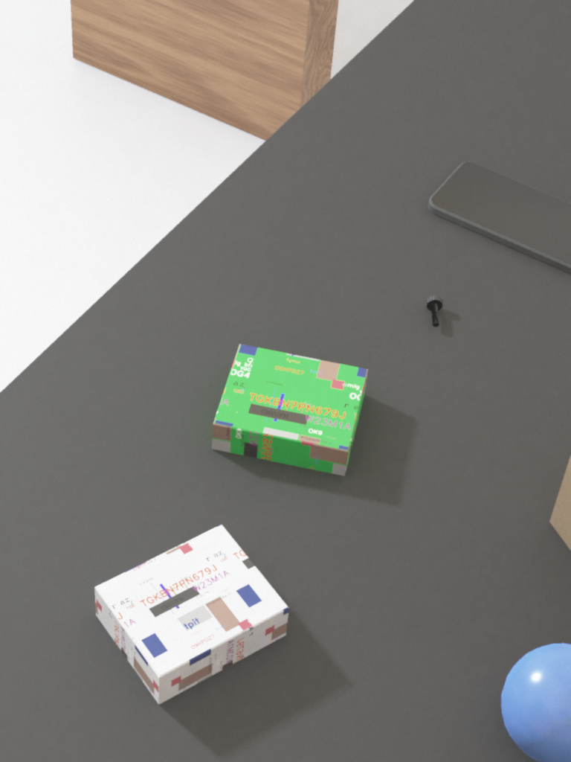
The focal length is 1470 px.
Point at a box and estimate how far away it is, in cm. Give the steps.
Pixel: (190, 612)
Edges: (120, 649), (259, 573)
Span in the image = sqrt((259 - 120)^2 + (649 - 573)^2) = 158 px
True span ≈ 9.2 cm
Distance = focal length * true span / span in the image = 1470 * 9.2 / 158 = 85.6 cm
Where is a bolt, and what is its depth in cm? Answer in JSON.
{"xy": [434, 307], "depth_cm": 106.2}
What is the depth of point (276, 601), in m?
0.851
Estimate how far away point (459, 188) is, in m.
1.158
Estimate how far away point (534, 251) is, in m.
1.114
